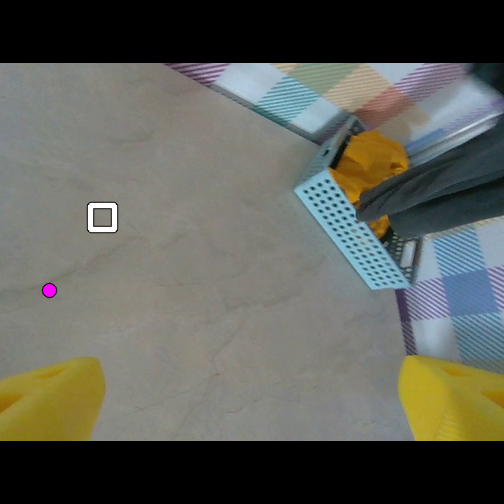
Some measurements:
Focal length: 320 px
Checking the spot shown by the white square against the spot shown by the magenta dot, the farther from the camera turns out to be the spot shown by the white square.
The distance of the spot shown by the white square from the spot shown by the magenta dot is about 9.2 centimeters.
